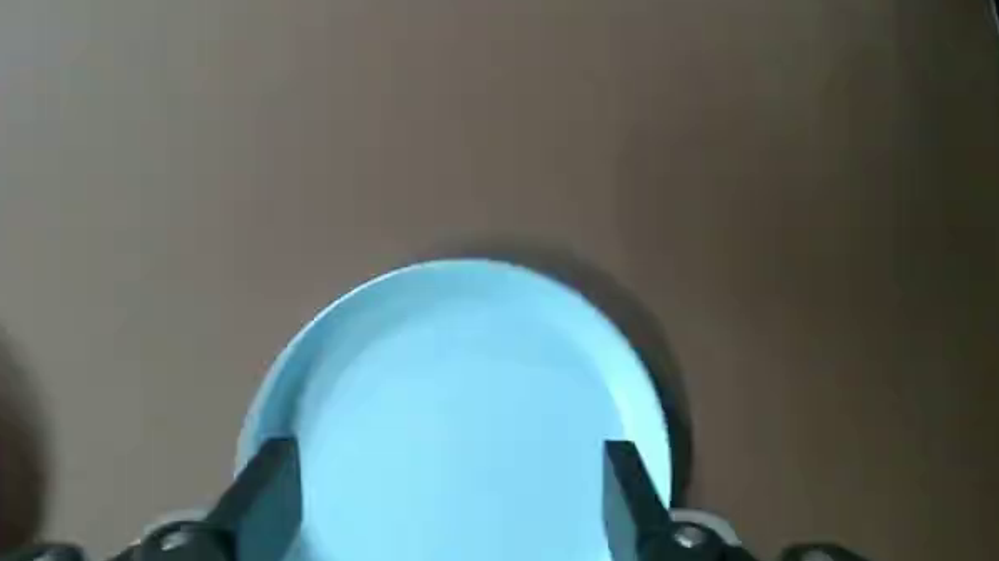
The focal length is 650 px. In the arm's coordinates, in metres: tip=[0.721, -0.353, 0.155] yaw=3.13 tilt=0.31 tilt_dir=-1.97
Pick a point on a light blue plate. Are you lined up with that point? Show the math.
Light blue plate: pixel (471, 428)
Where the gripper would land: (436, 402)
Gap right in the image ≈ 0.016 m
Gap up in the image ≈ -0.012 m
Image right, in the arm's axes = (cos(yaw), sin(yaw)) = (cos(3.13), sin(3.13)) = (-1.000, 0.012)
Image up, in the arm's axes = (-sin(yaw), cos(yaw)) = (-0.012, -1.000)
Move = gap right · image right + gap up · image up = 0.016 · (-1.000, 0.012) + (-0.012) · (-0.012, -1.000) = (-0.016, 0.012) m
Goal = tip + move = (0.721, -0.353) + (-0.016, 0.012) = (0.705, -0.341) m
Length of the move = √((-0.016)² + 0.012²) = 0.02000 m
Lined up (within 0.02 m)? 0.02000 ≥ 0.02, so no
